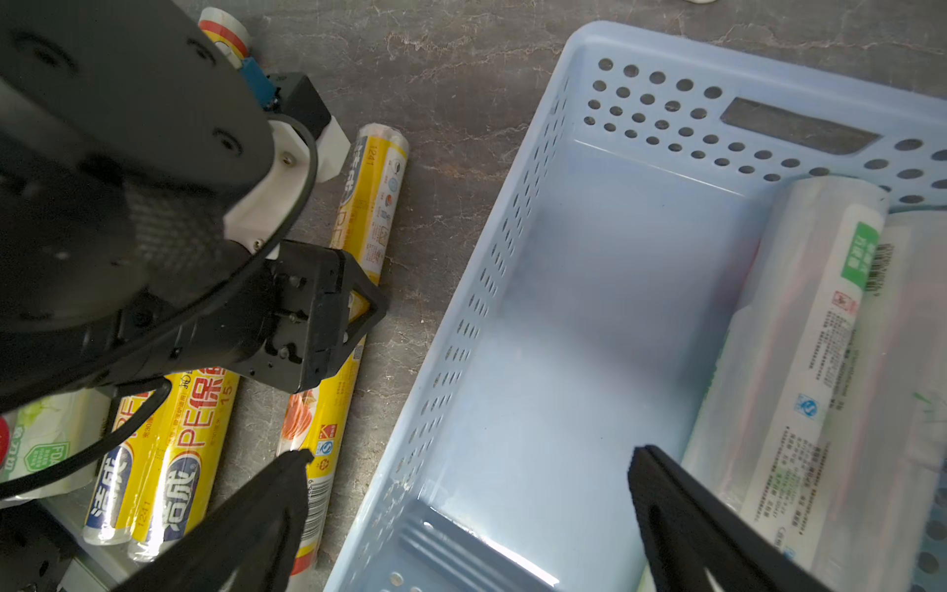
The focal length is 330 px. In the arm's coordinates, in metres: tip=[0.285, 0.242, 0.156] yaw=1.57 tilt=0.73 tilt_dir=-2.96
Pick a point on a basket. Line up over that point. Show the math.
Basket: pixel (567, 368)
Going straight down, the gripper lands at: (501, 419)
Gap right in the picture ≈ 0.046 m
Gap up in the picture ≈ 0.032 m
Picture right, in the arm's axes = (cos(yaw), sin(yaw)) = (cos(1.57), sin(1.57)) = (0.001, 1.000)
Picture up, in the arm's axes = (-sin(yaw), cos(yaw)) = (-1.000, 0.001)
Move = gap right × picture right + gap up × picture up = 0.046 × (0.001, 1.000) + 0.032 × (-1.000, 0.001) = (-0.032, 0.046) m
New position = tip + move = (0.285, 0.242) + (-0.032, 0.046) = (0.253, 0.288) m
Length of the move = √((-0.032)² + 0.046²) = 0.056 m
Already lined up (within 0.02 m)? 0.056 ≥ 0.02, so no
